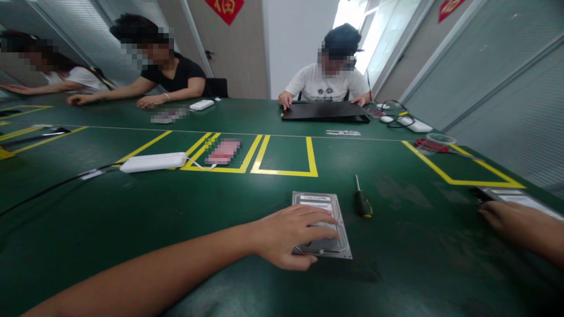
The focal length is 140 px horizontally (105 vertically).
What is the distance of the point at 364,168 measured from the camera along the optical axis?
1.383 ft

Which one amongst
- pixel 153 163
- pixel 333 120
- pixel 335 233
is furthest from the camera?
pixel 333 120

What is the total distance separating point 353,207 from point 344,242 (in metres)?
0.106

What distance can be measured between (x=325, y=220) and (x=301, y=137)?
428 mm

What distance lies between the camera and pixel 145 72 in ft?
3.202

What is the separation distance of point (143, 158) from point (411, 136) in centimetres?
99.5

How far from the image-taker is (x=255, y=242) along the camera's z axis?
0.690ft

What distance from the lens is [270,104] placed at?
973 mm

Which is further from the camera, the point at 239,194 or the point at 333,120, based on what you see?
the point at 333,120

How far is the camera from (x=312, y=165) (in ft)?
1.431

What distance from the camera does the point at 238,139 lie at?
22.45 inches

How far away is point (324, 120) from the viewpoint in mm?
735

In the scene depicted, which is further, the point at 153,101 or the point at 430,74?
the point at 430,74

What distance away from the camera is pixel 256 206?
32.2 centimetres

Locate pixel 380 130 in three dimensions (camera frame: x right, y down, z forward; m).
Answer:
(0.450, -0.185, 0.639)

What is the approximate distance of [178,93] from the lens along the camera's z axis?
2.973 feet

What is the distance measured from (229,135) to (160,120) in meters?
0.408

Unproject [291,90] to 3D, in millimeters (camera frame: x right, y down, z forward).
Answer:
(60, -686, 1015)

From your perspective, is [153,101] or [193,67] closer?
[153,101]

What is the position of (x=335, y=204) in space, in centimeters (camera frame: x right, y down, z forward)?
(11.1, 12.6, 29.6)

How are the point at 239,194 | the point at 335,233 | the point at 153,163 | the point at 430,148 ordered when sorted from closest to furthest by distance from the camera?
the point at 335,233, the point at 239,194, the point at 153,163, the point at 430,148

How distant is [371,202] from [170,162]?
0.564 metres

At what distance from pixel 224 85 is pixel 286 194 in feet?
5.147
